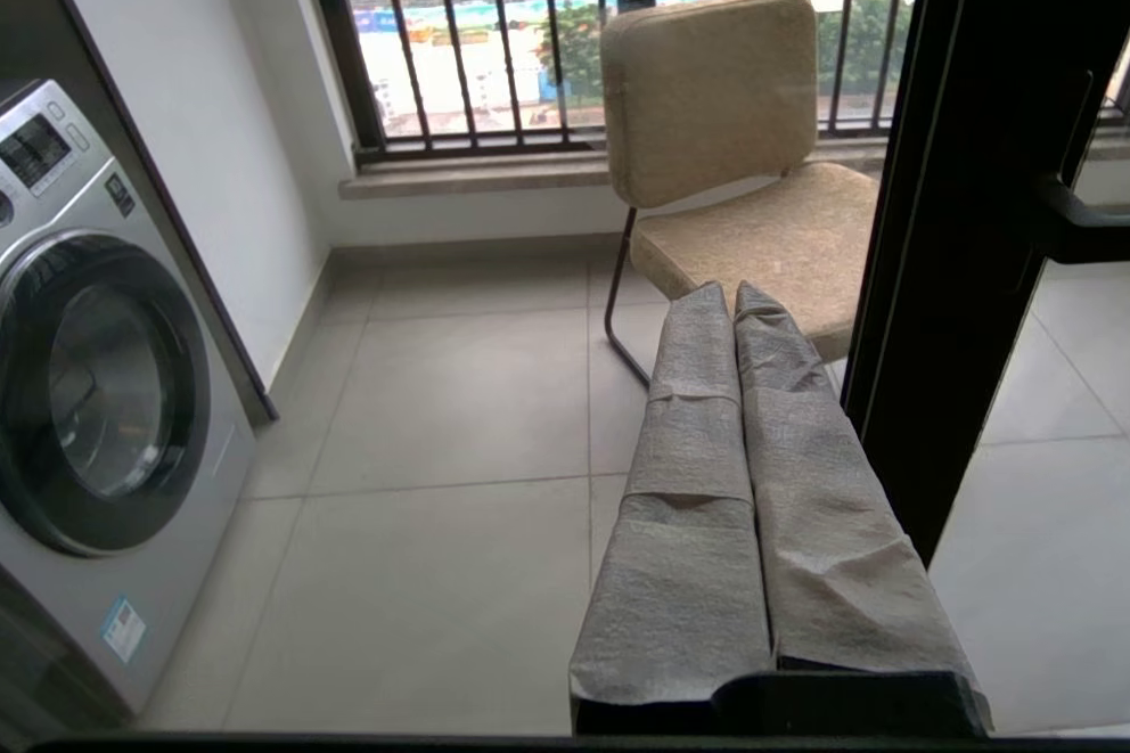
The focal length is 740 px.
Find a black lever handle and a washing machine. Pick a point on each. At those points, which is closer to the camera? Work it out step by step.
Black lever handle: at (1082, 236), depth ≈ 29.9 cm
Washing machine: at (96, 441), depth ≈ 112.0 cm
Compare the depths: 29.9 < 112.0
Answer: black lever handle
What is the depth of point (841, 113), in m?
2.21
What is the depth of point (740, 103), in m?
1.65
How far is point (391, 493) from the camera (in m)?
1.57
